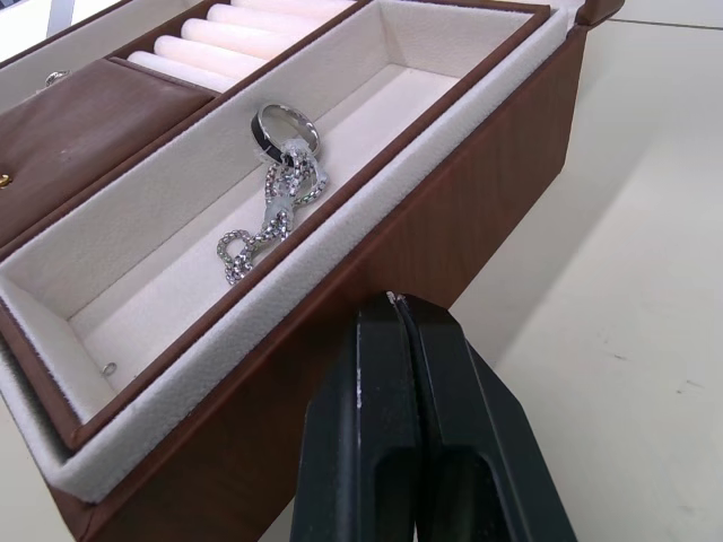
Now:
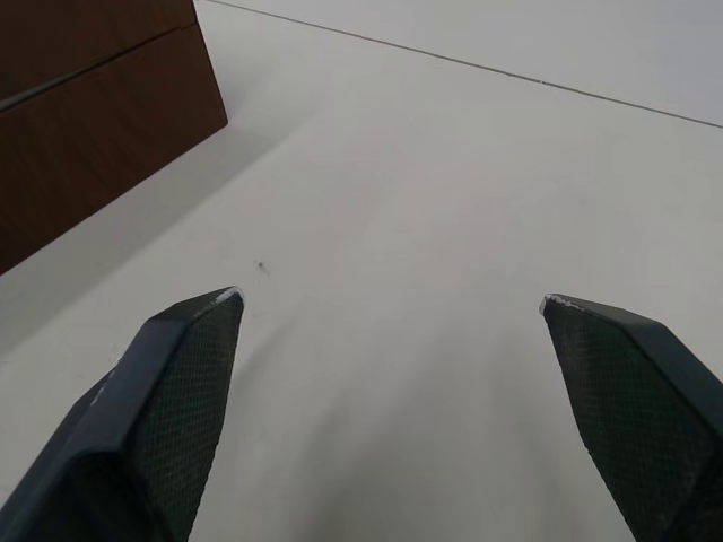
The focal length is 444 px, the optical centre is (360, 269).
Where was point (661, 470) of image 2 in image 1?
on the gripper
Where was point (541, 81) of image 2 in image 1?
out of view
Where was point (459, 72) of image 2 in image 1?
out of view
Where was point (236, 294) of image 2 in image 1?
on the gripper
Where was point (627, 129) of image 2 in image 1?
out of view
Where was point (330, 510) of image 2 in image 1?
out of view
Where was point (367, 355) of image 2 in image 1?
out of view
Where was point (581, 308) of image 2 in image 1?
on the gripper
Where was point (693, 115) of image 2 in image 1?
out of view
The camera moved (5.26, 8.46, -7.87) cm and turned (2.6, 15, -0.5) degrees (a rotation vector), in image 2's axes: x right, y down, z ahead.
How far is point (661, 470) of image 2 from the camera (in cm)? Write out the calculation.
Match in image 1: it moves with the camera, so can't triangulate
Estimated depth ≈ 6.3 cm
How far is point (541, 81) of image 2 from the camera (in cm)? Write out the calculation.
Match in image 1: out of view, so can't triangulate
Estimated depth ≈ 23.3 cm
